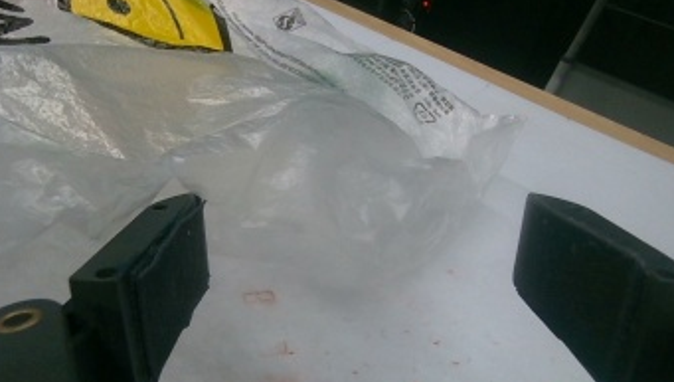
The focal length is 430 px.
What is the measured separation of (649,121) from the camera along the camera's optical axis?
1468 mm

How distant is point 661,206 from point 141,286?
0.363 meters

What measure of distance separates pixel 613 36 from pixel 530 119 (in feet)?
4.378

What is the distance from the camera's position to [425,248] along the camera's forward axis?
0.229m

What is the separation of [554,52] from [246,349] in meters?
1.690

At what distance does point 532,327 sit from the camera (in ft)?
0.665

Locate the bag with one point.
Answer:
(325, 185)

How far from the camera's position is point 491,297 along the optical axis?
0.695 feet

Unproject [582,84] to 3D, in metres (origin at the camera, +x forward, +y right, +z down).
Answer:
(1.532, 0.859, -0.373)

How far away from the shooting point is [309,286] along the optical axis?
0.195 m

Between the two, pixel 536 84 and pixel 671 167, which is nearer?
pixel 671 167

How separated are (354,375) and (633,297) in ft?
0.392

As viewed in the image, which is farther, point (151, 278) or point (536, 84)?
point (536, 84)

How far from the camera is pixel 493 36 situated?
5.761 feet

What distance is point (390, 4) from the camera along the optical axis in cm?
185.8

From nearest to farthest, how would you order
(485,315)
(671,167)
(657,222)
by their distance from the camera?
(485,315)
(657,222)
(671,167)

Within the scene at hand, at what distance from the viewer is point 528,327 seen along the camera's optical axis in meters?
0.202

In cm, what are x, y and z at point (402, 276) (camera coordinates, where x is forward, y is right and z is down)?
(21.1, 3.2, 4.2)
